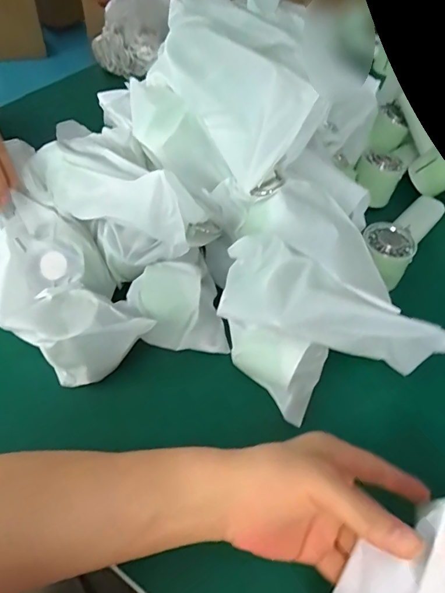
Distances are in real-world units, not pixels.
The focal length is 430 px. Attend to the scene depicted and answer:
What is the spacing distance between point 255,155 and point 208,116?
0.070 metres

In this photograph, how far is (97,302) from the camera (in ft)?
1.386

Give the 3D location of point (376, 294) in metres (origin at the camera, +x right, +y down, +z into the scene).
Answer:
(0.147, -0.002, 0.411)

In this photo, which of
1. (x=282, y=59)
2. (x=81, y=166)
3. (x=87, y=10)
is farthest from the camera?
(x=87, y=10)

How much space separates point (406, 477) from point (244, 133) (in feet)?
1.095

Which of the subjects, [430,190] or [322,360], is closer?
[322,360]

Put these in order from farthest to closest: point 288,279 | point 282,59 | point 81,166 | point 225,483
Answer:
point 282,59 > point 81,166 > point 288,279 > point 225,483

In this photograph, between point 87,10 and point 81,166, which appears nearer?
point 81,166

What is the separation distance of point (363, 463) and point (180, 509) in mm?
146

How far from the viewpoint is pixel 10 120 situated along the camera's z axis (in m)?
0.773

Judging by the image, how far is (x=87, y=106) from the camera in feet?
2.830

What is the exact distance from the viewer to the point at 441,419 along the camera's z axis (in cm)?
55.0

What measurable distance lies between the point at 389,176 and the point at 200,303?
0.360 m

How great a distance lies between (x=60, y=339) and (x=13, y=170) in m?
0.193

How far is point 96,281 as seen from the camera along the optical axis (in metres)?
0.466

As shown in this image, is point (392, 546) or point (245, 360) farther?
point (245, 360)

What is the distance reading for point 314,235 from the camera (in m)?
0.411

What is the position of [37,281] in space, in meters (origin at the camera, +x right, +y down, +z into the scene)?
(-0.187, -0.015, 0.437)

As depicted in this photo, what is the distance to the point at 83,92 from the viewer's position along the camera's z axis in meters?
0.841

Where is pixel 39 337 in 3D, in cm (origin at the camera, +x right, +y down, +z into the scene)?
(-16.9, 3.8, 39.8)

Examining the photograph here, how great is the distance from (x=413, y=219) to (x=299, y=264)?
274mm

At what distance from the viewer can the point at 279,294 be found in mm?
392

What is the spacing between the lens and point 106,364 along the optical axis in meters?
0.431
